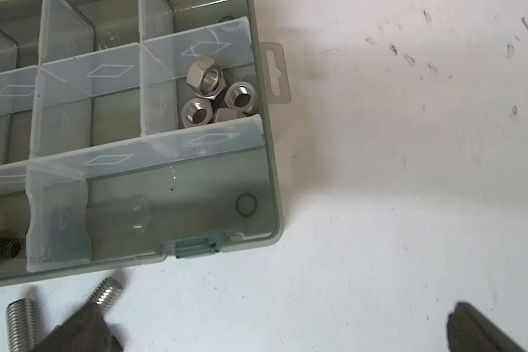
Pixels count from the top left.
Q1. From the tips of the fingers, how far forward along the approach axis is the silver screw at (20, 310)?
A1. ~95 millimeters

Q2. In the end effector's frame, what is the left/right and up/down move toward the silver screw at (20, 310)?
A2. 172 millimeters to the left / 119 millimeters down

